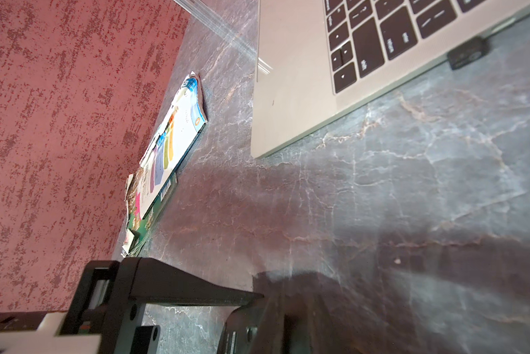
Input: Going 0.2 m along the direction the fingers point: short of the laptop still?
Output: No.
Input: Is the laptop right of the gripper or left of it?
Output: Right.
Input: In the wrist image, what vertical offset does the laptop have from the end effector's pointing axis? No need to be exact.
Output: Up by 0.10 m.
